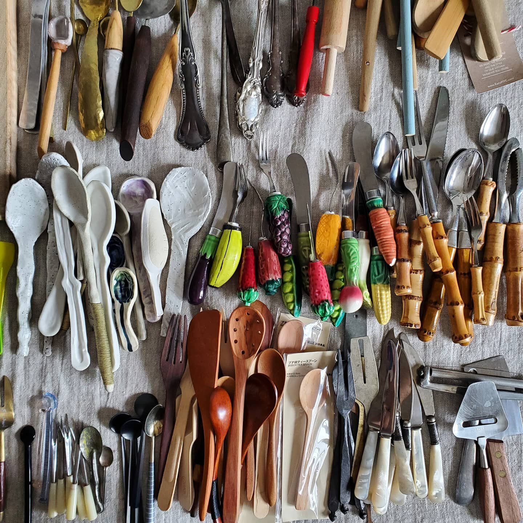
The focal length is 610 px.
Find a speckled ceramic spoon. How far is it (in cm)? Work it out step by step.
Position in the image: (25, 237)
Endpoints: (22, 355), (27, 178)
Apparent size = sqrt((27 - 22)**2 + (355 - 178)**2) = 177 px
True size ~ 16.8 cm
Depth = focal length * true size / apparent size = 610 * 16.8 / 177 = 57.9 cm
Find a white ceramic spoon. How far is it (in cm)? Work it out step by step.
Position in the image: (82, 220)
Endpoints: (65, 167), (112, 391)
Apparent size = sqrt((112 - 65)**2 + (391 - 167)**2) = 229 px
True size ~ 21.1 cm
Depth = focal length * true size / apparent size = 610 * 21.1 / 229 = 56.2 cm
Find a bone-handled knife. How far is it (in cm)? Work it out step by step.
Position in the image: (387, 424)
Endpoints: (379, 511), (393, 331)
Apparent size = sqrt((393 - 379)**2 + (511 - 331)**2) = 181 px
True size ~ 16.7 cm
Depth = focal length * true size / apparent size = 610 * 16.7 / 181 = 56.3 cm
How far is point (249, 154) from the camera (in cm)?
60.3
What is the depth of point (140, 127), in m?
0.585
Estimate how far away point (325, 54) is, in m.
0.606
